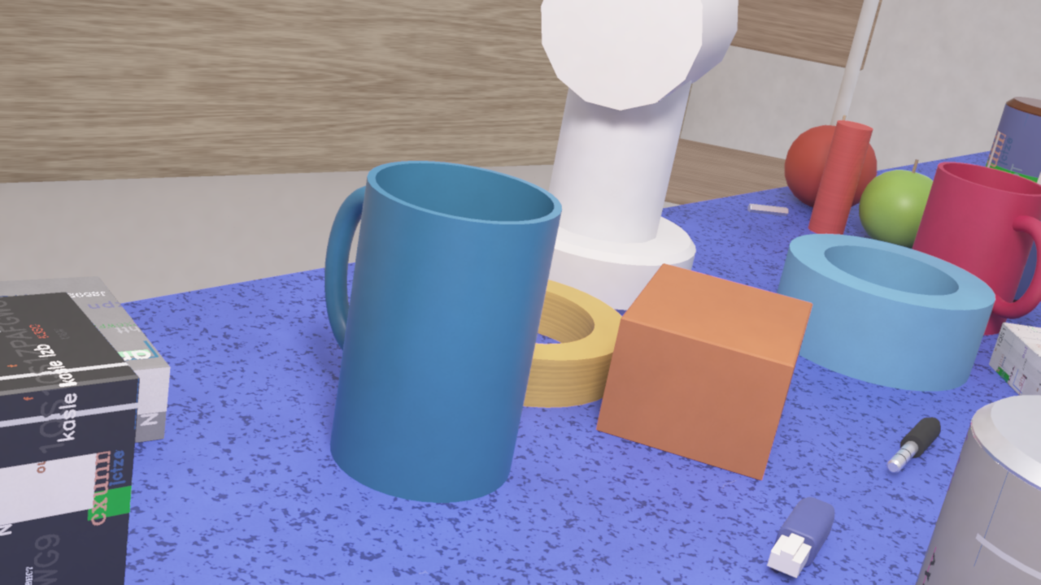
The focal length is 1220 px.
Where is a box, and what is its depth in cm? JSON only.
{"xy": [703, 369], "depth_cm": 51.9}
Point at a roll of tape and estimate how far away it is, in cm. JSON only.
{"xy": [884, 318], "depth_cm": 64.4}
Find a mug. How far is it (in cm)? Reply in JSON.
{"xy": [986, 231], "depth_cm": 74.2}
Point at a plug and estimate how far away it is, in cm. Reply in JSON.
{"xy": [915, 443], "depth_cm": 57.2}
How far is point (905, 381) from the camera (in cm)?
65.5
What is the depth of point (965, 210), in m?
0.74
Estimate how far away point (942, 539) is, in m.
0.35
